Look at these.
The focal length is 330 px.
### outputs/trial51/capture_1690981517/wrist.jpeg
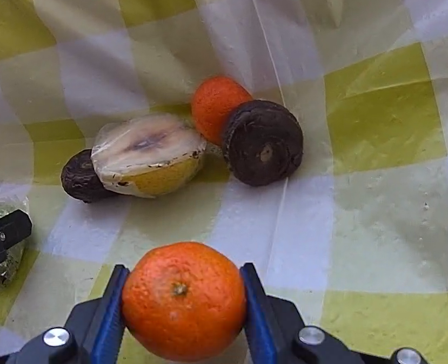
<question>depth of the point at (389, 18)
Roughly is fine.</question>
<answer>About 0.14 m.</answer>
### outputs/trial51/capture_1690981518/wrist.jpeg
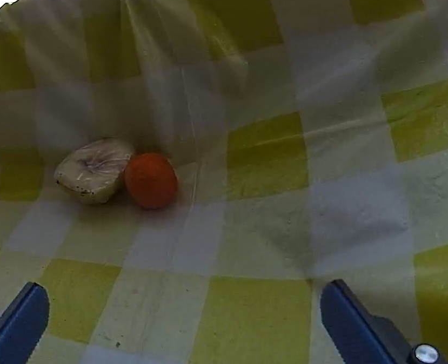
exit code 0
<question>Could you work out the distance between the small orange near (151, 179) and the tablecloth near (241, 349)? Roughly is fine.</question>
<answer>About 0.12 m.</answer>
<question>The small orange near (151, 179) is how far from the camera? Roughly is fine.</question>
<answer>About 0.22 m.</answer>
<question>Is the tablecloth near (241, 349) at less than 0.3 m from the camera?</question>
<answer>Yes.</answer>
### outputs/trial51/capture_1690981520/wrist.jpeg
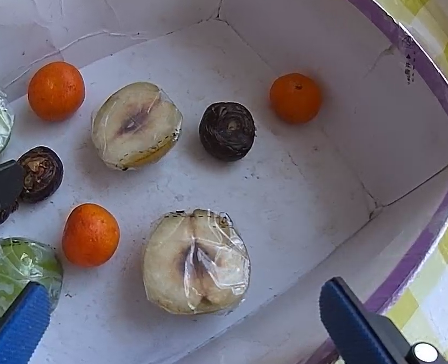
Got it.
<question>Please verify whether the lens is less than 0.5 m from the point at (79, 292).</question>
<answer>Yes.</answer>
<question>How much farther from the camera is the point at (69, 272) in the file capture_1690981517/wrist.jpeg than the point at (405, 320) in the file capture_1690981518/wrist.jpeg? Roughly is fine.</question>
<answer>0.05 m.</answer>
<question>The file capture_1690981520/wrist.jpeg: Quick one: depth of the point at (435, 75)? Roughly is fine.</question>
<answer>About 0.17 m.</answer>
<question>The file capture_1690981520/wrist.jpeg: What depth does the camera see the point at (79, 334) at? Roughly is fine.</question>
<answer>About 0.18 m.</answer>
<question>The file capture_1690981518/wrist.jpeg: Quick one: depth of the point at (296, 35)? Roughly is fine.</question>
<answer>About 0.22 m.</answer>
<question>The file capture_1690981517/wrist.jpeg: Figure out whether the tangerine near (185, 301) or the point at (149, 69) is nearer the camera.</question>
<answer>The tangerine near (185, 301).</answer>
